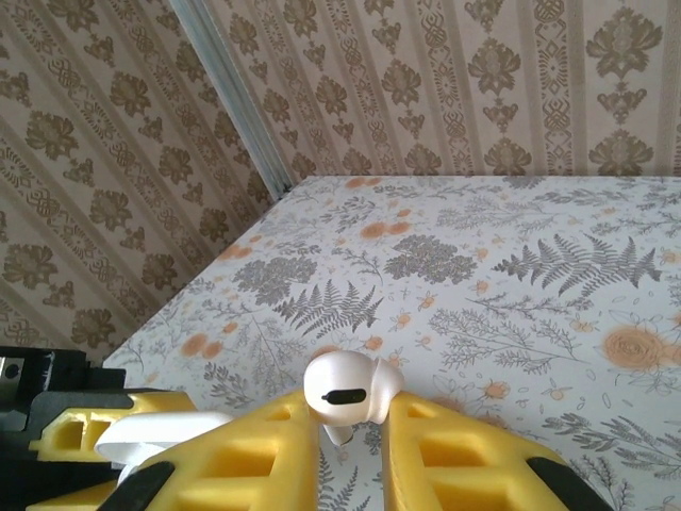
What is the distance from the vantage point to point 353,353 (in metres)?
0.09

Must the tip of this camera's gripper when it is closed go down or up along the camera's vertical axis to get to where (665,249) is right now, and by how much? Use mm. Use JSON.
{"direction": "up", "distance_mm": 41}

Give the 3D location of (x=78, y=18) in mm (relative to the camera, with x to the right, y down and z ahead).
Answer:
(-401, -357, 621)

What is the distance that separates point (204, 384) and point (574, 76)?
0.58 metres

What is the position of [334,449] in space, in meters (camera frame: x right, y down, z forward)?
(-0.008, 0.176, 0.375)

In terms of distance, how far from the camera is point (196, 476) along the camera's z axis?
2.36 inches

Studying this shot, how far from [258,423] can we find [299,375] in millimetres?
399

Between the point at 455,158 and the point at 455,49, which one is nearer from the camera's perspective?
the point at 455,49

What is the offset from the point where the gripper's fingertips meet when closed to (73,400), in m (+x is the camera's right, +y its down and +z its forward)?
(-0.110, 0.023, 0.073)

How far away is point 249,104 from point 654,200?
0.70m

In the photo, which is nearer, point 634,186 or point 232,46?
point 634,186

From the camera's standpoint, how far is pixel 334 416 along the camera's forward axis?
0.08 m

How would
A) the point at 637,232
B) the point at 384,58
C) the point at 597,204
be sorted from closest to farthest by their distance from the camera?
1. the point at 637,232
2. the point at 597,204
3. the point at 384,58

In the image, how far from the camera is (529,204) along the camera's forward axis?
1.799ft

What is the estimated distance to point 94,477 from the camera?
0.631ft

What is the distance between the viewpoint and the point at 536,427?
1.074ft

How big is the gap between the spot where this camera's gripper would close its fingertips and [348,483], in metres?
0.30

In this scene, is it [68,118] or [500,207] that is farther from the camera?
[68,118]

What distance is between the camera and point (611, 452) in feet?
0.97

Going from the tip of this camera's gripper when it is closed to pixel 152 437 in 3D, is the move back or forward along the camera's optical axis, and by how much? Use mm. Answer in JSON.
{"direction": "forward", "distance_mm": 48}

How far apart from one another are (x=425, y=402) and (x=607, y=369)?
0.34m

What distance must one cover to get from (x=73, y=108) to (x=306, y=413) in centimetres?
72.9

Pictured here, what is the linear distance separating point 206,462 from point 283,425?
0.050 ft

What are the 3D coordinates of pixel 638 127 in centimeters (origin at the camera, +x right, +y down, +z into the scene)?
(35.4, -15.3, 49.2)

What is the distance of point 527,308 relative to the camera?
1.381ft

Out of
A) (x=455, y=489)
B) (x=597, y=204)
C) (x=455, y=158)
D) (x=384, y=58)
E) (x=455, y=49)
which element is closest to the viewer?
(x=455, y=489)

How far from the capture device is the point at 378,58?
0.62 metres
